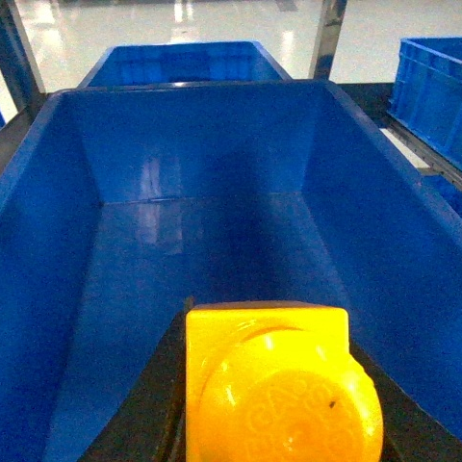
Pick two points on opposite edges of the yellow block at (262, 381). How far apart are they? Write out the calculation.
Real span ≈ 3.1 cm
Edge pixels: (186, 381), (372, 381)
Apparent span = 372 - 186 = 186 px
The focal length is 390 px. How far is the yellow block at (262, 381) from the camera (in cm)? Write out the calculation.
Depth = focal length × real span / apparent span = 390 × 3.1 / 186 = 6.5 cm
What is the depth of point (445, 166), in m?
0.749
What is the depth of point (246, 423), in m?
0.062
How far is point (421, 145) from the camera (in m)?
0.830
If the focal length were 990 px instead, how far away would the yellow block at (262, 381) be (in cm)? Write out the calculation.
Depth = focal length × real span / apparent span = 990 × 3.1 / 186 = 16.5 cm
